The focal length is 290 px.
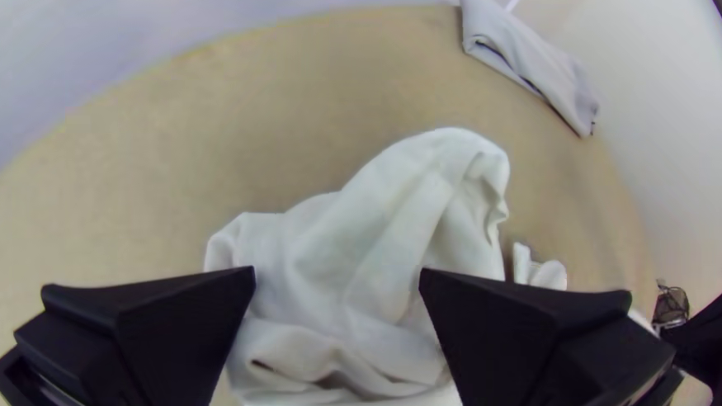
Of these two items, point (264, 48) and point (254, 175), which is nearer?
point (254, 175)

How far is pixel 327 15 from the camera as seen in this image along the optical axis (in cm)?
27.7

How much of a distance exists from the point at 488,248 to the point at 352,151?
132 mm

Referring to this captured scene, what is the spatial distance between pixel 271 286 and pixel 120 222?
15.1cm

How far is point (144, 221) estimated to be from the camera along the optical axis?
158 mm

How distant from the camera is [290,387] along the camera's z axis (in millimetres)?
93

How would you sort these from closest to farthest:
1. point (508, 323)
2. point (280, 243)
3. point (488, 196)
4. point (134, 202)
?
point (508, 323)
point (280, 243)
point (488, 196)
point (134, 202)

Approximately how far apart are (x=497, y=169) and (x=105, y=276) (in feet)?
0.834

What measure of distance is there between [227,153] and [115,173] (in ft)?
0.321

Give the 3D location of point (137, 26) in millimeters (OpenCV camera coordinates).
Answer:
(-245, -202, 198)

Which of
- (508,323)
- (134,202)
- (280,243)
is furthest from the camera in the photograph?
(134,202)

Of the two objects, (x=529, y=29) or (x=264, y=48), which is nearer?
(x=264, y=48)

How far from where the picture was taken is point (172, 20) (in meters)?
0.225

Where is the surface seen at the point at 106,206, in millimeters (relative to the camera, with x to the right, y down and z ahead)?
(-190, 3, 149)

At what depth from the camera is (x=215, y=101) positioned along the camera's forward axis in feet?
0.666

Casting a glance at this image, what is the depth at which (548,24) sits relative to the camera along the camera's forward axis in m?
0.602

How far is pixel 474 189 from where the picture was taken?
0.428 feet

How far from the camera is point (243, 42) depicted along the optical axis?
0.231m

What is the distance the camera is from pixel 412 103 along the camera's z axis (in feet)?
0.852

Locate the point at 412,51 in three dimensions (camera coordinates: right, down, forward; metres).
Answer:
(0.063, -0.173, 0.291)

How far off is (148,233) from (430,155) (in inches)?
7.33

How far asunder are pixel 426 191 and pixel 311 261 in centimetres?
5.8

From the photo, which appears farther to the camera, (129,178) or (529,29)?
(529,29)
